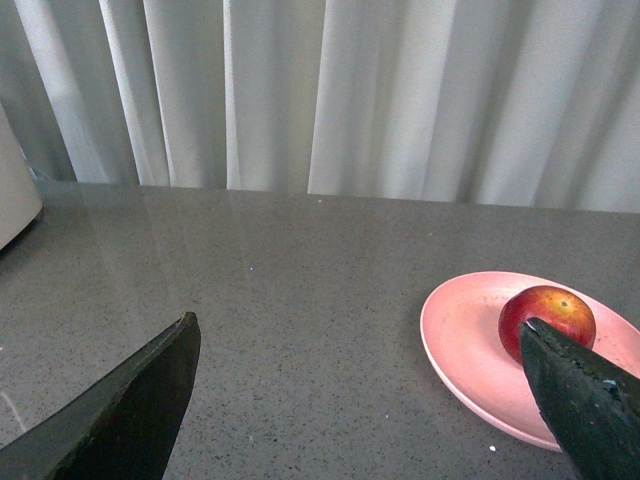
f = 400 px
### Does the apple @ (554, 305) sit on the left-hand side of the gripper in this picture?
no

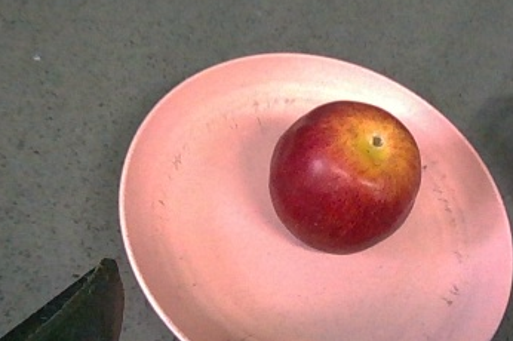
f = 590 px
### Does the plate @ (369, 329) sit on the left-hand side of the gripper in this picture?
no

